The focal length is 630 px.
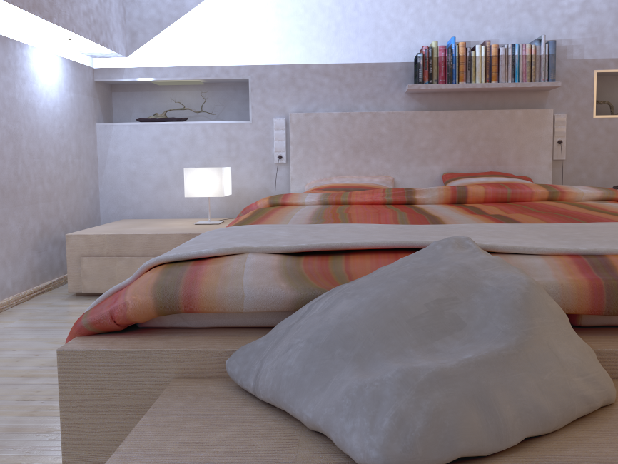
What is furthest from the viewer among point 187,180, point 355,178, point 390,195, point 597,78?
point 597,78

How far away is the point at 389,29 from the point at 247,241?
9.78 feet

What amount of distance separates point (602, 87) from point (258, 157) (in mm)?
2374

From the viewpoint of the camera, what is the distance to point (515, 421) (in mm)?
843

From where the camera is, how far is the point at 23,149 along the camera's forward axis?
3253 millimetres

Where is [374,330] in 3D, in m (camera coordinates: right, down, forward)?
(0.10, 0.15, 0.96)

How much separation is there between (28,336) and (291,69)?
7.56ft

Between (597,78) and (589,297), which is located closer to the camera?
(589,297)

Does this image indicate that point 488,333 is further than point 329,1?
No

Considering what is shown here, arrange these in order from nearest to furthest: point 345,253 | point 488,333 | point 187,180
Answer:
point 488,333 → point 345,253 → point 187,180

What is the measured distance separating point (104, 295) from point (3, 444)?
554 mm

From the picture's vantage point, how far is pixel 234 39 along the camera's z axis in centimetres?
405

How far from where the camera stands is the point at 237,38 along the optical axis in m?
4.05

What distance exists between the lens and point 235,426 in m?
0.94

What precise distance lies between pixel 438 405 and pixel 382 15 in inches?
140

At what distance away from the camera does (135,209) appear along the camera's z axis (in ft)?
13.9

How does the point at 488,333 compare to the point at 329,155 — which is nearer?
the point at 488,333

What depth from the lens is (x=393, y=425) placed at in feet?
2.58

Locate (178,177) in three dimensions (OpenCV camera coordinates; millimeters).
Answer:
(-856, -360, 4179)

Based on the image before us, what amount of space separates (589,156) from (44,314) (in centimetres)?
329

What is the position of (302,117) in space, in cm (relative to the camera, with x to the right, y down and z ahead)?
(-4, -72, 398)

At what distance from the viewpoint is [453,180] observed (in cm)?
383

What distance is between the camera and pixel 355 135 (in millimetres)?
3971
